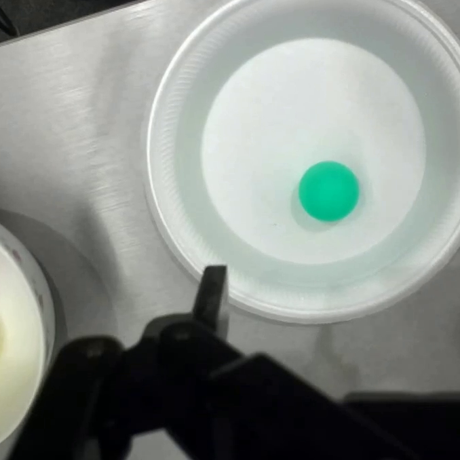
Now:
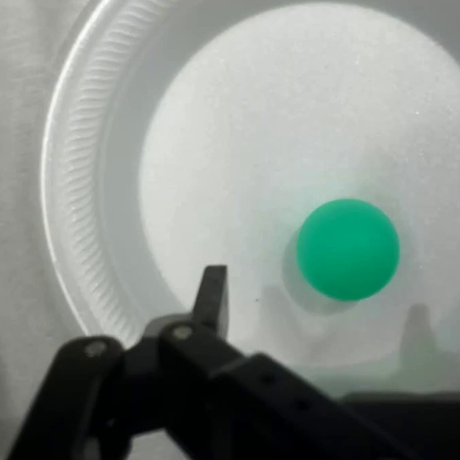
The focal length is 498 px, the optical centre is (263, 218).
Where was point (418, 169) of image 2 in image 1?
[372, 140]
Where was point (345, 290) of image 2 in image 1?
[329, 216]
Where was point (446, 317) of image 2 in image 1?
[391, 231]
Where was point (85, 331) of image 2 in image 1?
[176, 243]
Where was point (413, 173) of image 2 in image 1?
[369, 143]
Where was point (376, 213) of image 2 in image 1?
[343, 169]
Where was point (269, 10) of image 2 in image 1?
[277, 44]
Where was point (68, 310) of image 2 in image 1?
[165, 231]
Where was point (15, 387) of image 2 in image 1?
[130, 281]
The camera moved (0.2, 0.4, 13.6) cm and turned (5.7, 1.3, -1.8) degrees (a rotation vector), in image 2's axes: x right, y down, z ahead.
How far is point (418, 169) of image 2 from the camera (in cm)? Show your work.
Match in image 1: (372, 140)
Lens distortion: small
Without the rotation = (372, 140) rotated by (-5.7, -1.3, 1.8) degrees = (361, 194)
Shift in x = 361 − 418 = -57 px
Pixels from centre = 361 − 263 = 98 px
Depth = (focal length × move right − pixels from centre × move ahead) ÷ shift = (498 × 0.2 − 98 × 13.6) ÷ (-57) = (99.6 − 1332.8) ÷ (-57) = -1233.2 ÷ (-57) = 21.6 cm
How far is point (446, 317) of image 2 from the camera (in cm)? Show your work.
Match in image 1: (391, 231)
Lens distortion: small
Without the rotation = (391, 231) rotated by (-5.7, -1.3, 1.8) degrees = (379, 285)
Shift in x = 379 − 446 = -67 px
Pixels from centre = 379 − 263 = 116 px
Depth = (focal length × move right − pixels from centre × move ahead) ÷ shift = (498 × 0.2 − 116 × 13.6) ÷ (-67) = (99.6 − 1577.6) ÷ (-67) = -1478 ÷ (-67) = 22.1 cm
